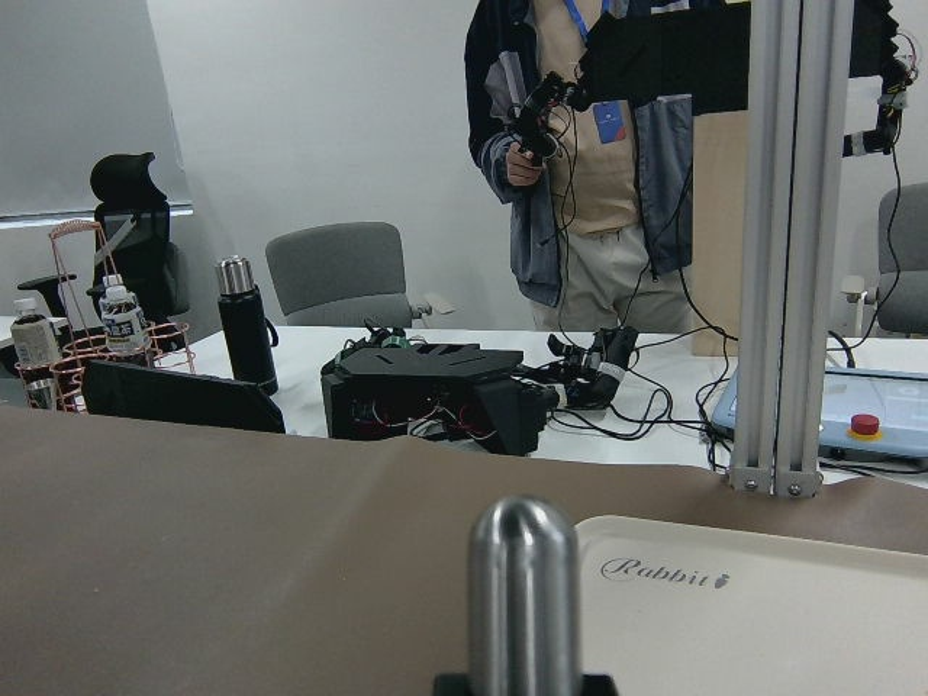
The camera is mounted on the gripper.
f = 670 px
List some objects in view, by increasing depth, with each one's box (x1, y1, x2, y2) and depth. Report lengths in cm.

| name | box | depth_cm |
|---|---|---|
| white rectangular tray | [577, 516, 928, 696] | 44.6 |
| aluminum extrusion post | [729, 0, 854, 497] | 44.8 |
| red emergency stop button | [848, 413, 880, 439] | 77.8 |
| light blue control box | [712, 368, 928, 460] | 85.9 |
| black tablet | [81, 361, 286, 434] | 95.1 |
| clear plastic bottle | [10, 297, 61, 368] | 106.9 |
| clear plastic bottle | [100, 276, 151, 352] | 111.3 |
| black thermos bottle | [216, 255, 278, 394] | 114.4 |
| pink wire basket | [16, 220, 196, 413] | 114.5 |
| blue lanyard badge | [593, 100, 626, 144] | 149.6 |
| gray office chair | [265, 222, 432, 328] | 222.9 |

